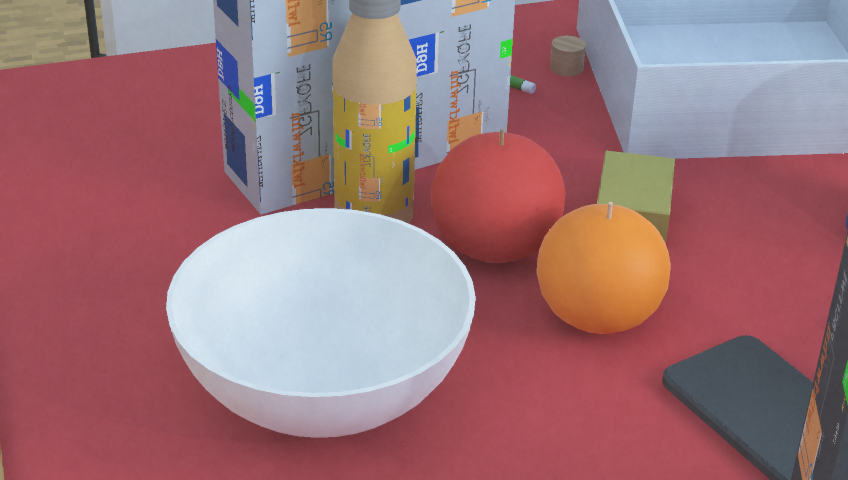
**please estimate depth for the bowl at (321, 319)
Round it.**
85 cm

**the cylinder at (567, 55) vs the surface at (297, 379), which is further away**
the cylinder at (567, 55)

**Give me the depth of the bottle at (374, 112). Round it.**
88 cm

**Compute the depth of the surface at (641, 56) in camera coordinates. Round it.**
112 cm

